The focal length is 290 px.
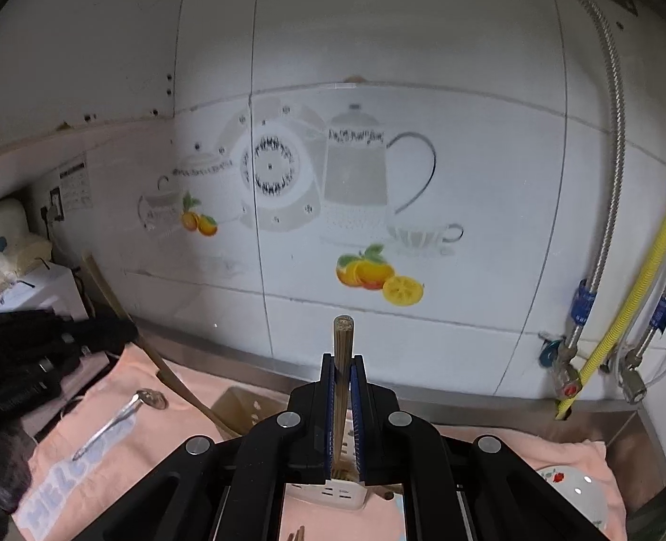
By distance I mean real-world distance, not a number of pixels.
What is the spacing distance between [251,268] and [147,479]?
0.330 metres

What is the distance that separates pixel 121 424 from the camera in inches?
14.41

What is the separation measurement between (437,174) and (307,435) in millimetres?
256

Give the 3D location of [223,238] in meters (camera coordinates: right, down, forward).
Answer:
(-0.143, -0.043, 0.362)

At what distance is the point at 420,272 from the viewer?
0.997 feet

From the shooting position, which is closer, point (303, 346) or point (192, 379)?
point (303, 346)

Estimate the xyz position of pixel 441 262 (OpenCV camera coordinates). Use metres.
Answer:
(0.114, -0.010, 0.293)

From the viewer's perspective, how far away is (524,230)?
250mm

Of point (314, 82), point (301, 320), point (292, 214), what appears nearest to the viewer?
point (314, 82)

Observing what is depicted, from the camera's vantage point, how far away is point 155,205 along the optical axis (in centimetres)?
37.5

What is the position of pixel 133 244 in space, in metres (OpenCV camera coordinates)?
(-0.352, -0.052, 0.426)

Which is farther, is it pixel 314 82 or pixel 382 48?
pixel 314 82

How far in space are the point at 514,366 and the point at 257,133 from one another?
1.383 feet

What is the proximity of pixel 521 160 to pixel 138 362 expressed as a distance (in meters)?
0.733

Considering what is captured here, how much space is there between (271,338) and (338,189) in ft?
0.768

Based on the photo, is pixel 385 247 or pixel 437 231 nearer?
pixel 437 231

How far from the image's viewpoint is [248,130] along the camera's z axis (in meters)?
0.293

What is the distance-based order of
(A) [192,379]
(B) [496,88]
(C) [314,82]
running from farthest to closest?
(A) [192,379] > (C) [314,82] > (B) [496,88]

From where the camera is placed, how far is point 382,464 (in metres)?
0.064

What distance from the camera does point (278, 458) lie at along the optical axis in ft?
0.204

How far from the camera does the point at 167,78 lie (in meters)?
0.274

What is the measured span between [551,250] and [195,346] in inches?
20.74

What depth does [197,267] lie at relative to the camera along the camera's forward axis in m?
0.398
